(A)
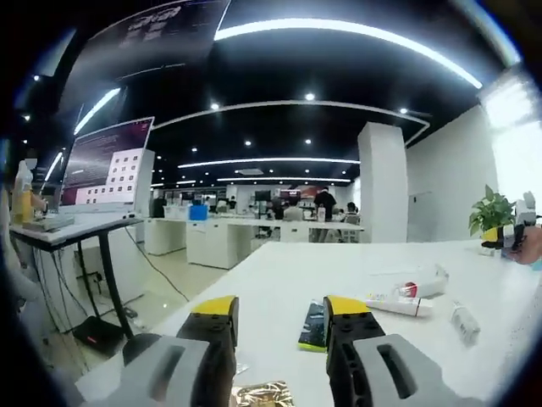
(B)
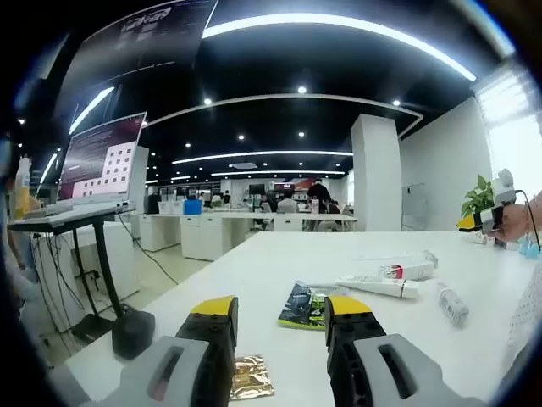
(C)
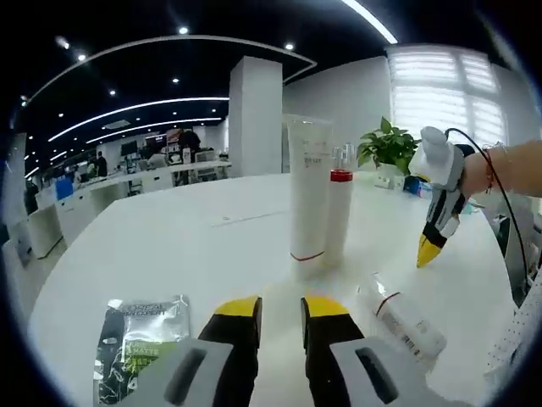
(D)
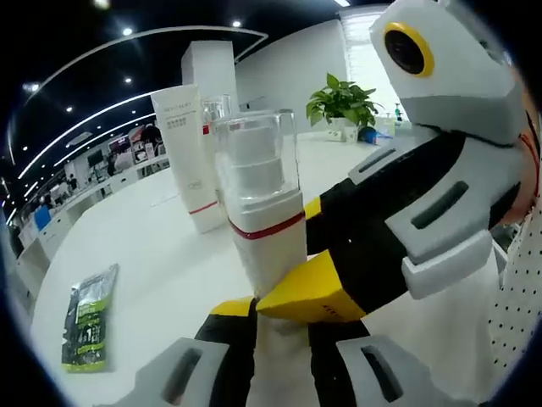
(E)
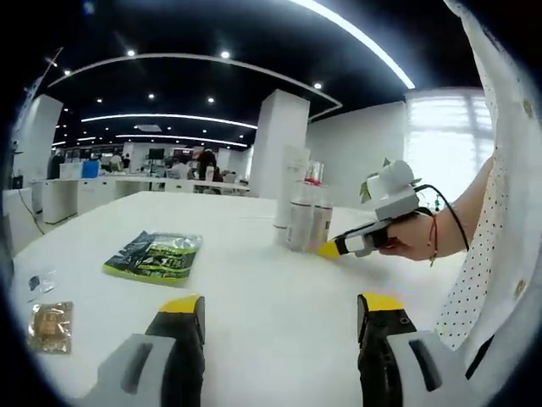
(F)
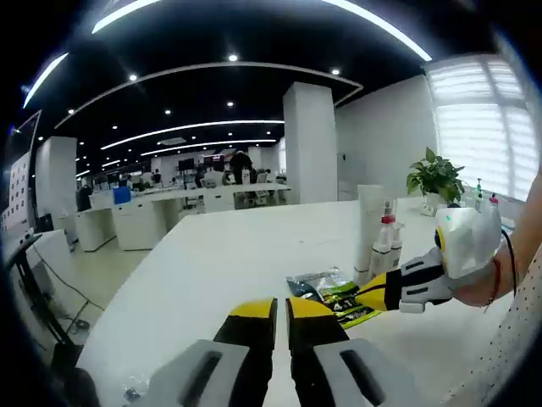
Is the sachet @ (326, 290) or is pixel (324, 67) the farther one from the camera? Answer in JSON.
{"value": "pixel (324, 67)"}
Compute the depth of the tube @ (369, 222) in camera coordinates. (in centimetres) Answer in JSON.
{"value_cm": 27}
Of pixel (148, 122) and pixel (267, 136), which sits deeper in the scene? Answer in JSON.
{"value": "pixel (267, 136)"}
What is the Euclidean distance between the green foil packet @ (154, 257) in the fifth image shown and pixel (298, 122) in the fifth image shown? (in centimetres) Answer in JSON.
{"value_cm": 313}
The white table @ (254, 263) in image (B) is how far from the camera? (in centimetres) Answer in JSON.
{"value_cm": 52}
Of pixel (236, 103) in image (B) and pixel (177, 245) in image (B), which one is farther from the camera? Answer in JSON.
{"value": "pixel (177, 245) in image (B)"}
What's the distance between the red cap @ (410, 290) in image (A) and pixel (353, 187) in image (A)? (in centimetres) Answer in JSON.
{"value_cm": 500}
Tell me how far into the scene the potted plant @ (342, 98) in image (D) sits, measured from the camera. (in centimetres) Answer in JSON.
{"value_cm": 69}
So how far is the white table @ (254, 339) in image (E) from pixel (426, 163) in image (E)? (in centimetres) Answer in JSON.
{"value_cm": 258}
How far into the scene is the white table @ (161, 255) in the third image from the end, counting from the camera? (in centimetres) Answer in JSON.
{"value_cm": 19}
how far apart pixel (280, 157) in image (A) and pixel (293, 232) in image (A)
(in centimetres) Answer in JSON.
{"value_cm": 298}
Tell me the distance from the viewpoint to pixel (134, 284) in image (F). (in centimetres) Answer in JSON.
{"value_cm": 28}
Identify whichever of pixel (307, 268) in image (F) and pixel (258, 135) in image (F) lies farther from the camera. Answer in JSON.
{"value": "pixel (258, 135) in image (F)"}
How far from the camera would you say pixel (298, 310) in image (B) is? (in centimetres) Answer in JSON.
{"value_cm": 27}
